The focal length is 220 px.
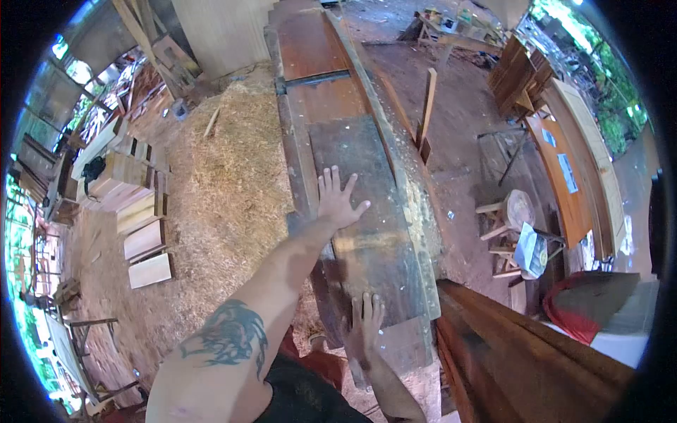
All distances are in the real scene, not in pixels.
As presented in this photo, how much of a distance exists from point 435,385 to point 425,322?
105.0 cm

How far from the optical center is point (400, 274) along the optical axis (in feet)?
1.946

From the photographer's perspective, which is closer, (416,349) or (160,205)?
(416,349)

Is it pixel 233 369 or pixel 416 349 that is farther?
pixel 416 349

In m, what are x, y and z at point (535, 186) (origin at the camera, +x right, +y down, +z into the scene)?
(2.784, -0.510, 1.982)

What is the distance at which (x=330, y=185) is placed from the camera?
61.8 cm

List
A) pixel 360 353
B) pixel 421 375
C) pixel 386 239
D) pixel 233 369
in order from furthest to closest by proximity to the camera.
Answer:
pixel 421 375 → pixel 386 239 → pixel 360 353 → pixel 233 369

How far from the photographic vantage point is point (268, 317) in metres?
0.247

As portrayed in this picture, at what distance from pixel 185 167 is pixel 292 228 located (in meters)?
1.422

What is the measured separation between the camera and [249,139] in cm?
120.6

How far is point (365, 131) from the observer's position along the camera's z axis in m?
0.673

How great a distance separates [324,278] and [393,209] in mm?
294

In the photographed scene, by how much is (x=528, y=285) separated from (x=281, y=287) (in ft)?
8.545

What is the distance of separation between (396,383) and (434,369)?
110.7 cm

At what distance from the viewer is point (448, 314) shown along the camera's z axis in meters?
0.982

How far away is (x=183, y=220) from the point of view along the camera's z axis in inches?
55.78

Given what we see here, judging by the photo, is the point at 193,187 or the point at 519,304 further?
the point at 519,304

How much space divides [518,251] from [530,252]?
0.139m

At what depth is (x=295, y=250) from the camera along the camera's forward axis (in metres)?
0.390

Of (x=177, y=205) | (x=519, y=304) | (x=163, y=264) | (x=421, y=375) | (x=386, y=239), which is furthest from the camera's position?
(x=519, y=304)

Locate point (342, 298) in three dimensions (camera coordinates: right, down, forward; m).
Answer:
(0.025, 0.232, 0.645)

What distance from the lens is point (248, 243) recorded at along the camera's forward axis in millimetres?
1386

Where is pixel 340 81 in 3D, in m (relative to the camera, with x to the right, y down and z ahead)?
(0.026, -0.605, 0.790)
